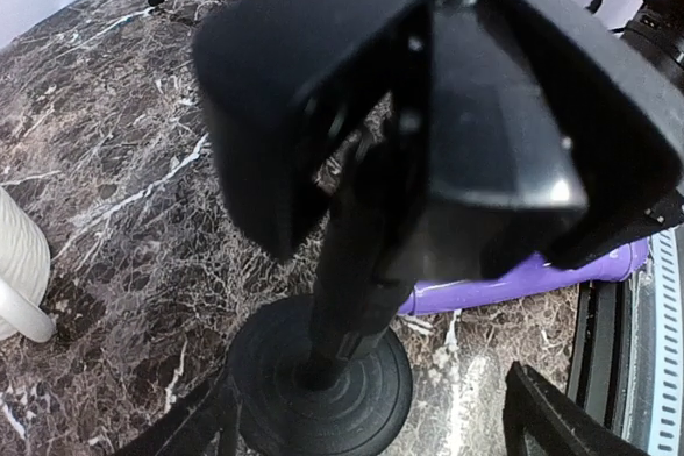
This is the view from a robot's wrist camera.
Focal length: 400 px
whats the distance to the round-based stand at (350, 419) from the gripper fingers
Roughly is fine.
around 0.12 m
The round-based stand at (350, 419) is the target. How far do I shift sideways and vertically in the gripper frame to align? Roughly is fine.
0.01 m left and 0.11 m down
